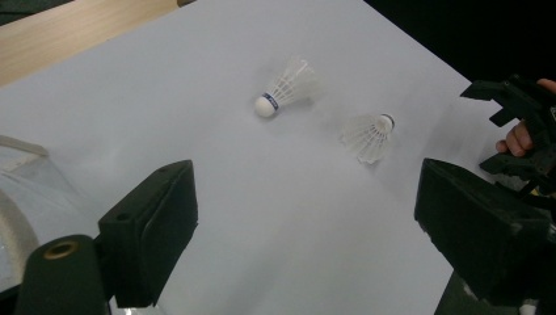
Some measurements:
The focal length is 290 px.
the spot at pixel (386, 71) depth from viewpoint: 448 millimeters
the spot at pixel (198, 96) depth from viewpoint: 349 millimeters
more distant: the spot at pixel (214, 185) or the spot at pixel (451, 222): the spot at pixel (214, 185)
